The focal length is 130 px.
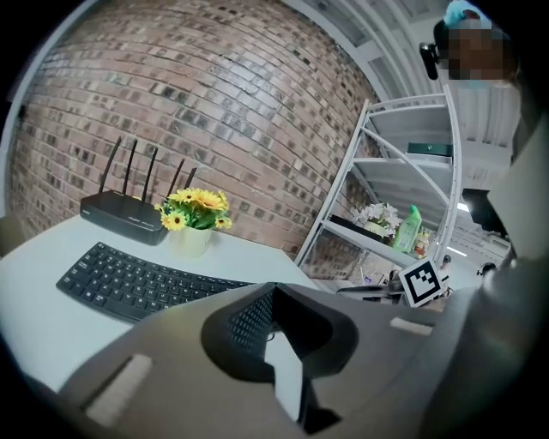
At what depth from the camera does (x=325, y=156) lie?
673 millimetres

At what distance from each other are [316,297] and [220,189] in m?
0.529

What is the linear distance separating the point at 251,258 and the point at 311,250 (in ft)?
1.681

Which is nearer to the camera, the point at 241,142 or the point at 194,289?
the point at 194,289

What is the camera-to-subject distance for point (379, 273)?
6.054 ft

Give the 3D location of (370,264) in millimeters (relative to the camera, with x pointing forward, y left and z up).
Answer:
(1450, -1309, -615)

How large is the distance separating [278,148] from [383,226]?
635 mm

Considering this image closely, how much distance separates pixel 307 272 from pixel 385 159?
2.855ft

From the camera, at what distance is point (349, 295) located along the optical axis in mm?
207

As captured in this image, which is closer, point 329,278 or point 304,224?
point 304,224

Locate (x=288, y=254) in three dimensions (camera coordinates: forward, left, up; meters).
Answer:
(0.767, -0.096, -0.215)

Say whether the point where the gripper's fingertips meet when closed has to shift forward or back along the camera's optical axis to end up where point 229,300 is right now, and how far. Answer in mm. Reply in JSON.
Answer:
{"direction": "back", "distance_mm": 41}

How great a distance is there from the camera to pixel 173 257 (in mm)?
264

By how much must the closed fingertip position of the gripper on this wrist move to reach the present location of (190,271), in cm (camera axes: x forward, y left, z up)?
(14.9, 19.7, -6.8)

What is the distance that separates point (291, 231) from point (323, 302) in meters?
0.660

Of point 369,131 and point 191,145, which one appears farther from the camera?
point 369,131

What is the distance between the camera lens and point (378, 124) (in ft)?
2.195

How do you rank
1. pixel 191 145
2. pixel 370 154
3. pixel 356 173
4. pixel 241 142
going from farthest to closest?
pixel 370 154 > pixel 356 173 > pixel 241 142 > pixel 191 145

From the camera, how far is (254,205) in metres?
0.592

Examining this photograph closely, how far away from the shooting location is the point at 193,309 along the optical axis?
0.054 m

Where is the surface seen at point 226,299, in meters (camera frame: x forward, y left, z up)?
(0.070, 0.029, -0.050)

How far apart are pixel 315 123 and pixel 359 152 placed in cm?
45.7

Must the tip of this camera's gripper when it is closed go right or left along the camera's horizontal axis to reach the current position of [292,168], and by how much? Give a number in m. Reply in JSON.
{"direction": "right", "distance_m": 0.088}

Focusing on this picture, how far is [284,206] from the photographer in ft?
2.158

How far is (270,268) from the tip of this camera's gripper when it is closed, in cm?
37.5

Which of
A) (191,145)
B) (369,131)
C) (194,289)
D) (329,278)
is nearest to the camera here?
(194,289)

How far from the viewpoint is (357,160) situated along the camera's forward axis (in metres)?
0.660
